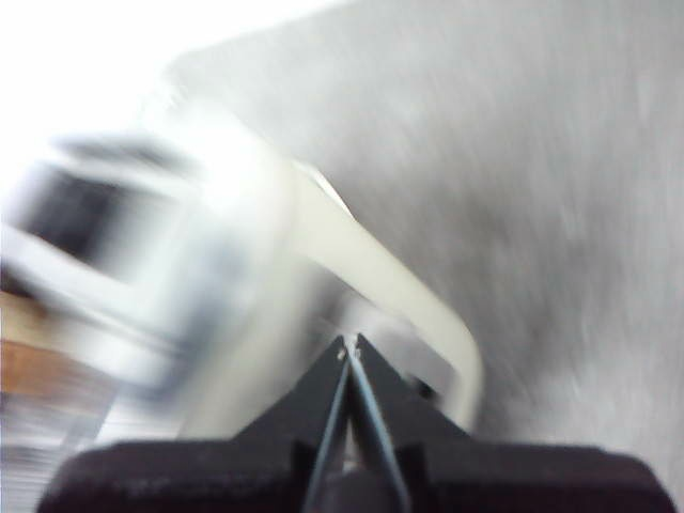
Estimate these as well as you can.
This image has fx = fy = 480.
Say the depth of pixel (x=327, y=421).
=> Around 8.7 centimeters.
Along the viewing direction, how far away is pixel (x=385, y=36)?
=> Around 50.1 centimeters.
Pixel (x=327, y=421) is how far from pixel (x=615, y=465)?
=> Around 4.7 centimeters.
At what distance from the camera does pixel (x=546, y=312) appear?
=> Around 26.1 centimeters.
Pixel (x=165, y=377) and pixel (x=615, y=465): which is further from the camera?
=> Pixel (x=165, y=377).
